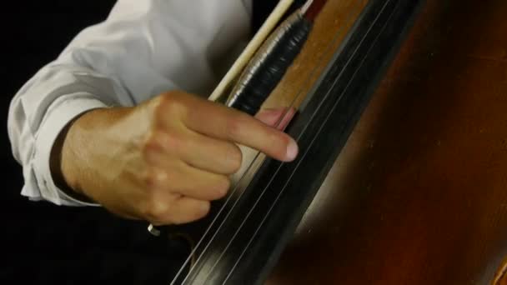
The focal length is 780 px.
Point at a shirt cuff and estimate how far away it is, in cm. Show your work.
Location: (49, 139)
Opposite edges: (47, 199), (69, 95)
Size in pixels = sqrt((69 - 47)^2 + (199 - 95)^2) = 106 px
Real size: about 9.0 cm
Distance = focal length * real size / size in pixels = 780 * 9.0 / 106 = 66.2 cm
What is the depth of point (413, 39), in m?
0.666
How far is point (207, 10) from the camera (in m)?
0.802
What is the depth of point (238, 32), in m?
0.839
